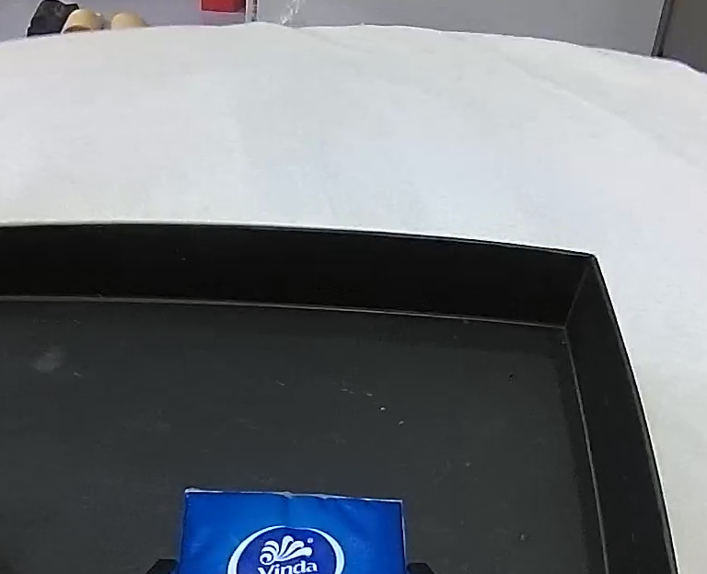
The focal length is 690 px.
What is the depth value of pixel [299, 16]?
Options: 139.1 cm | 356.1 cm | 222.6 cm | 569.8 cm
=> 139.1 cm
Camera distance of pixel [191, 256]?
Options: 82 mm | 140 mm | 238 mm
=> 238 mm
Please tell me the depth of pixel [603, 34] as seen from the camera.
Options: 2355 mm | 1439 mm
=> 1439 mm
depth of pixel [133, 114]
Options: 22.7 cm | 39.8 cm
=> 39.8 cm
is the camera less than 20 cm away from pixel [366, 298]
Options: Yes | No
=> No
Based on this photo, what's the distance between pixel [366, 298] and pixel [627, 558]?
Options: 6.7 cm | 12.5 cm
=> 12.5 cm
